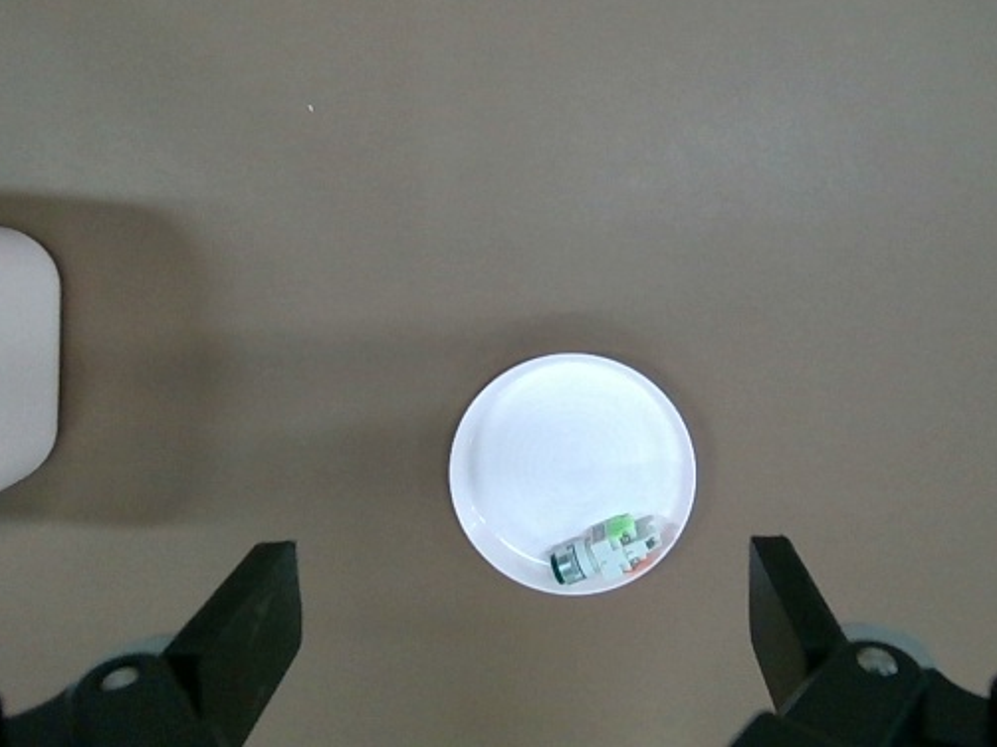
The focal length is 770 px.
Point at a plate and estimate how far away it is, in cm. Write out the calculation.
Location: (567, 444)
Edge pixels: (450, 474), (694, 474)
Size in pixels = 694 - 450 = 244 px
Actual size ~ 18.3 cm
Distance = focal length * actual size / size in pixels = 770 * 18.3 / 244 = 57.8 cm
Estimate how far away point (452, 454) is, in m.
0.572
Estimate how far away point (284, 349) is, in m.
0.590
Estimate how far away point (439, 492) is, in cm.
59.3
